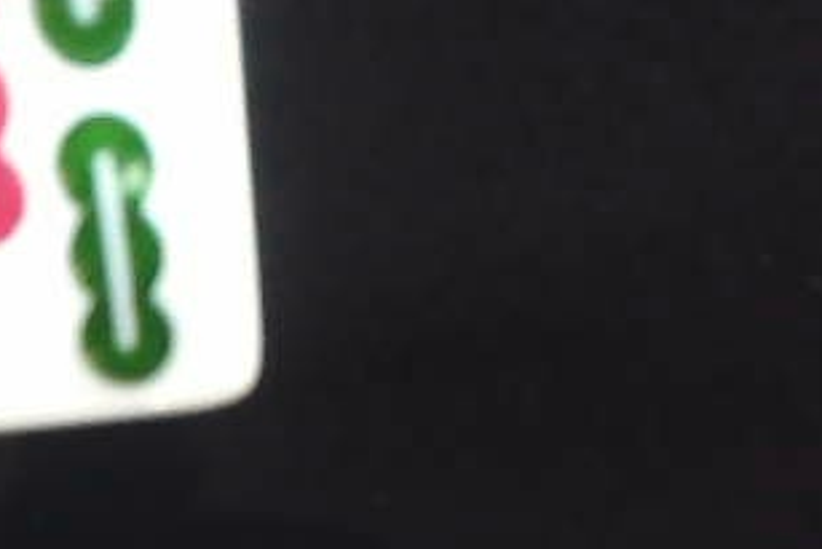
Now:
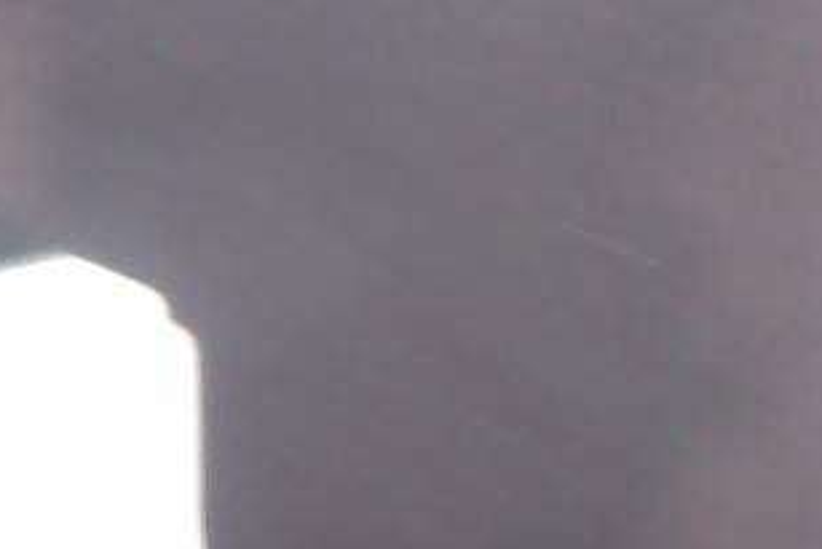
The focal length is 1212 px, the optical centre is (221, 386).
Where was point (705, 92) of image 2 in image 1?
out of view
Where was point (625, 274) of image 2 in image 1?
out of view
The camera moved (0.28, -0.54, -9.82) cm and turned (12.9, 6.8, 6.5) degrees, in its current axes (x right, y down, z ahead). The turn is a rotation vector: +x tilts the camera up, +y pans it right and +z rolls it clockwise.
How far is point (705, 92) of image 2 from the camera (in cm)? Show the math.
Same point in image 1: out of view, so can't triangulate
Depth by eye: about 20.3 cm
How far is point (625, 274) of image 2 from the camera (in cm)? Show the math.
Same point in image 1: out of view, so can't triangulate
Depth by eye: about 20.6 cm
